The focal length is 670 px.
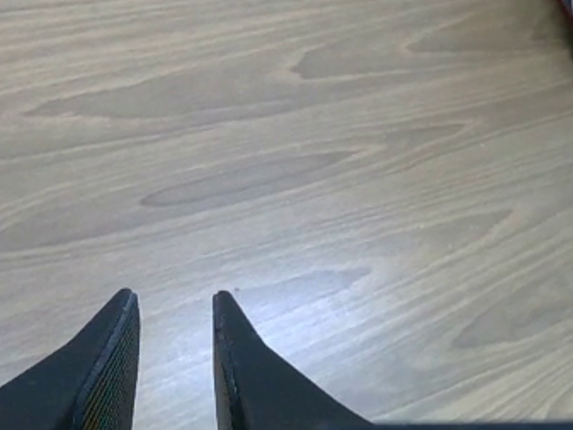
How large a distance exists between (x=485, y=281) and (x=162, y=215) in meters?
0.227

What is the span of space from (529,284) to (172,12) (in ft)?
1.024

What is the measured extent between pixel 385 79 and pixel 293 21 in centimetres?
8.1

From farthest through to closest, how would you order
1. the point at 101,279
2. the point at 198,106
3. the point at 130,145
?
the point at 198,106 → the point at 130,145 → the point at 101,279

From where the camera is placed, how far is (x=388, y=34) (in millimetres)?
531

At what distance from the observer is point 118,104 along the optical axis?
0.411 meters

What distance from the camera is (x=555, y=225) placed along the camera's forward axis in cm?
51.9

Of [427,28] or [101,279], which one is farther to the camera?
[427,28]

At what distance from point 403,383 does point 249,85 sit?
218mm

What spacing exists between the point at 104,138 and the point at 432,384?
252 millimetres

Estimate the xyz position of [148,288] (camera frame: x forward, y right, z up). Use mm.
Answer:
(373, -79, -42)

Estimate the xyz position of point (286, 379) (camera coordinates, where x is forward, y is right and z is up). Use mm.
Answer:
(94, 0, -23)

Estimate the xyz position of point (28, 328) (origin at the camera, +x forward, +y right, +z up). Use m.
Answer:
(0.337, -0.137, -0.060)

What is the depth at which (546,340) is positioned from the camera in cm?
47.2

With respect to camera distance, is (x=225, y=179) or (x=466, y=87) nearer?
(x=225, y=179)

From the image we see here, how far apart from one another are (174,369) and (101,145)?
14.2cm

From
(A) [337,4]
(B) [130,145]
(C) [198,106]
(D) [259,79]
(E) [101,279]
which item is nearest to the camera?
(E) [101,279]

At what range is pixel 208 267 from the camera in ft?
1.290

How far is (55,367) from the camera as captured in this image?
3.75 inches

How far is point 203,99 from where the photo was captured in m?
0.438

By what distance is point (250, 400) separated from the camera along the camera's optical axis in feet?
0.280

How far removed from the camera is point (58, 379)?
0.295ft

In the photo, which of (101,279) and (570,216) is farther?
(570,216)
